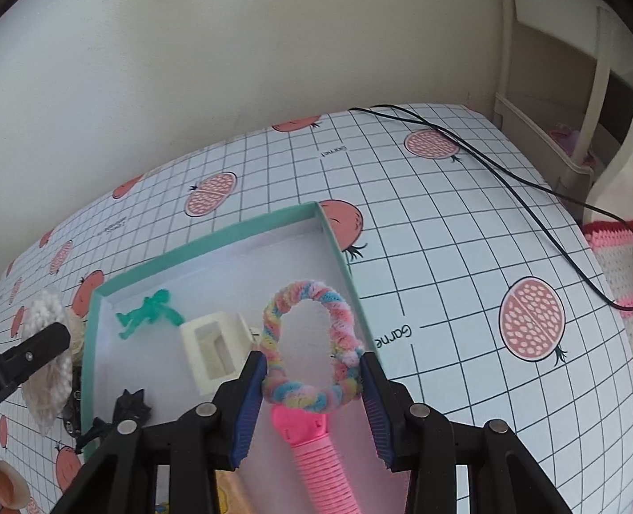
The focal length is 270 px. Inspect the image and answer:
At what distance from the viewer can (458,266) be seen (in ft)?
0.602

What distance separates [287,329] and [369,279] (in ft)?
0.218

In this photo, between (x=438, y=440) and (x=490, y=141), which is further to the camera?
(x=490, y=141)

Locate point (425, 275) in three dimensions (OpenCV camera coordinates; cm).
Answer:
(7.7, 1.2, 18.4)

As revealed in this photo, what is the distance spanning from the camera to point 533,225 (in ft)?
0.629

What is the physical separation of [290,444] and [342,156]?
10.45 inches

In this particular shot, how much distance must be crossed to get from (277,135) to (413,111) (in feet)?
0.608

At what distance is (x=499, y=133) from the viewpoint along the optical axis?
0.911ft

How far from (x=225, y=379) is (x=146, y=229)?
232 mm

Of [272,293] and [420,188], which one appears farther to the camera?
[420,188]

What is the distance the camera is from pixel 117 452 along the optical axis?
0.043 m

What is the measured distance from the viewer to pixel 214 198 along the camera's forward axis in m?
0.279

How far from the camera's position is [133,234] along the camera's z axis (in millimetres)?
280

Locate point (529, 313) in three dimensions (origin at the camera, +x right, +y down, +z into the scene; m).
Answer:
(0.154, 0.036, 0.150)

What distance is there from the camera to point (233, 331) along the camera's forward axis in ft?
0.510

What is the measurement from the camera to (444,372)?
0.471 ft

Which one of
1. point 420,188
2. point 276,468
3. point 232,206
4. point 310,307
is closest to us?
point 276,468

